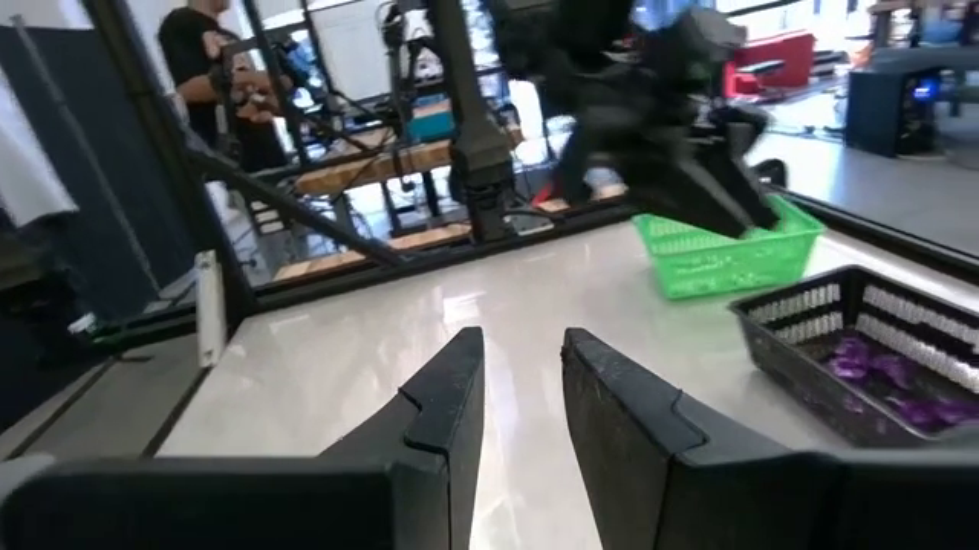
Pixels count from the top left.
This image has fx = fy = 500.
Does the right side of the frame lie nearer to the green basket at pixel (709,265) than the left side does?
Answer: yes
Suppose a toy car drives from the black basket at pixel (845,304) straight to the photo's right side. Does it have to cross the middle of the photo?
Answer: no
